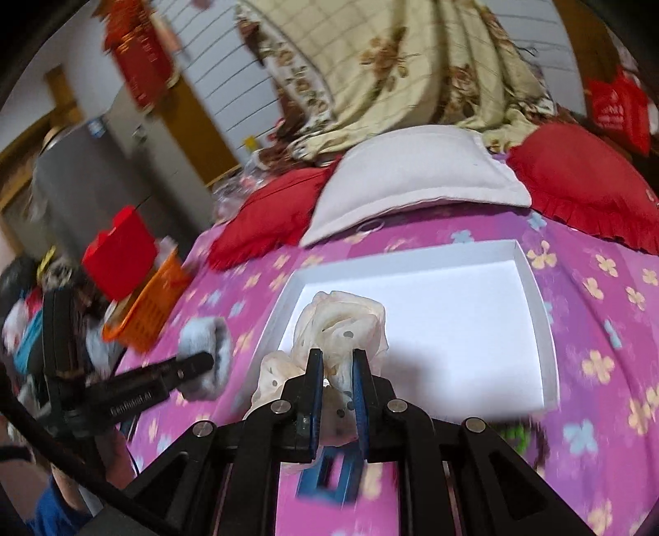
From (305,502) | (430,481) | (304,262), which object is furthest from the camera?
(304,262)

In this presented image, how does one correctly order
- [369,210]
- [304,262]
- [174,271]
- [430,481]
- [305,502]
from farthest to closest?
[174,271]
[304,262]
[369,210]
[305,502]
[430,481]

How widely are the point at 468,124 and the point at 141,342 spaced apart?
119.7 cm

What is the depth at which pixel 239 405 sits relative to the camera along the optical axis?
12.10 inches

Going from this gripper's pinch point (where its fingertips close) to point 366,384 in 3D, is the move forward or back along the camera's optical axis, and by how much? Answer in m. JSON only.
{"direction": "back", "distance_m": 0.037}

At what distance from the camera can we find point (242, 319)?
43.7 centimetres

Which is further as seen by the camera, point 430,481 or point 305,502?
point 305,502

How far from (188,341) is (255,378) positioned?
0.120 metres

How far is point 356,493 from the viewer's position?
179 millimetres

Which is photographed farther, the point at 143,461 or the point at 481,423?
the point at 143,461

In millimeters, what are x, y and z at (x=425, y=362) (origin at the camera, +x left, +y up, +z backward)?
(-97, -71, -245)

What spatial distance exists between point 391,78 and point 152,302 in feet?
3.293

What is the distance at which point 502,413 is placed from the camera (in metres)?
0.171

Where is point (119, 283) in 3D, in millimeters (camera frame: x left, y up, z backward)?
(522, 23, -464)

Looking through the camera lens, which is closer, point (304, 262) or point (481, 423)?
point (481, 423)

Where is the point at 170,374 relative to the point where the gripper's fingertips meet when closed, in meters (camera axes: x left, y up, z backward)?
(0.123, -0.025, -0.027)

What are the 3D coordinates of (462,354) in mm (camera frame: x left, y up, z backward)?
(-134, -63, -231)

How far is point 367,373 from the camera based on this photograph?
0.099 metres

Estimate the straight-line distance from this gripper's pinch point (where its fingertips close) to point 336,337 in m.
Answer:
0.013

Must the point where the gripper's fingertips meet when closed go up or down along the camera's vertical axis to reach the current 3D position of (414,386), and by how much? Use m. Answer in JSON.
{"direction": "down", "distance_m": 0.057}

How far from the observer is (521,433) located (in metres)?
0.147

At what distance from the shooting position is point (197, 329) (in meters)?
0.212

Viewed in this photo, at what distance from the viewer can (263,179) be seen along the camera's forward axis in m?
0.880

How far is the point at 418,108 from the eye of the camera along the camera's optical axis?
0.594 metres

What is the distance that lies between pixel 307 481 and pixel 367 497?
57 millimetres

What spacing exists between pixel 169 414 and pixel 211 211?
1471 millimetres

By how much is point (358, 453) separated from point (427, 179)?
15.18 inches
